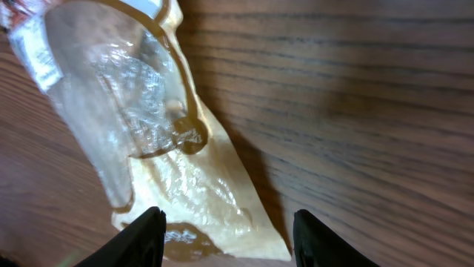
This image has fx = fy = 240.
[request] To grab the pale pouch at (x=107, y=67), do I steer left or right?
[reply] The answer is left.
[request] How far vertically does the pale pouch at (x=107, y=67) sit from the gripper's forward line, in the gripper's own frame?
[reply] About 0.050 m up.
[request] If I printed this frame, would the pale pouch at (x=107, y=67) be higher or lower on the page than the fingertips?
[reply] In the frame, the pale pouch at (x=107, y=67) appears higher than the fingertips.
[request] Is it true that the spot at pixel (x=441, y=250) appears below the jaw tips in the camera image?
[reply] Yes.
